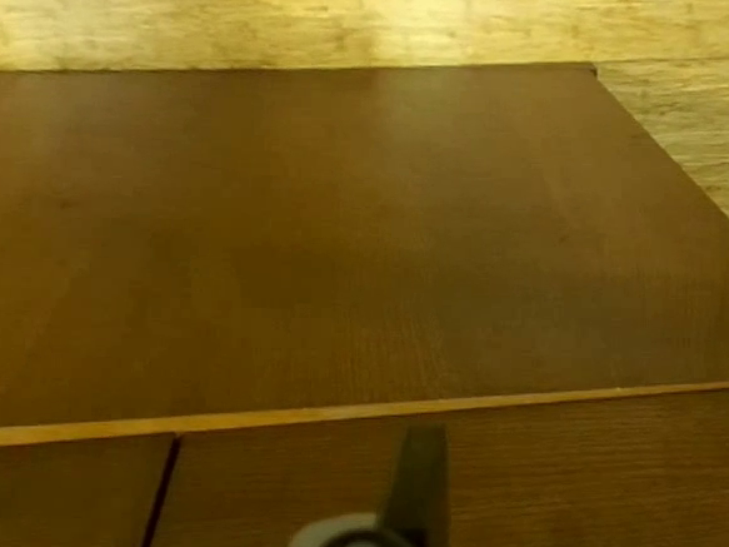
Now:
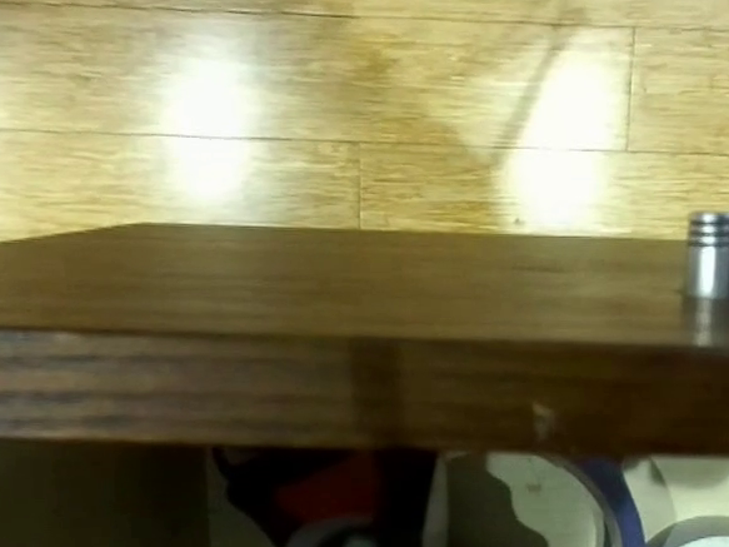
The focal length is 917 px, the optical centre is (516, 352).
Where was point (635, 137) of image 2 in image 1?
out of view
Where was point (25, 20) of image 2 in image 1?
out of view
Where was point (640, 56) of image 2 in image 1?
out of view
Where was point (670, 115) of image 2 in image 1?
out of view
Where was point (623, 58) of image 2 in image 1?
out of view
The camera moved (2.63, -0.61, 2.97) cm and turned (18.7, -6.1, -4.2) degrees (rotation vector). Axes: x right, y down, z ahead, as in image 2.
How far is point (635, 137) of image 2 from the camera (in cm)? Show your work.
Same point in image 1: out of view, so can't triangulate
Depth ≈ 110.1 cm
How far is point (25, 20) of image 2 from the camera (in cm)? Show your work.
Same point in image 1: out of view, so can't triangulate
Depth ≈ 105.6 cm
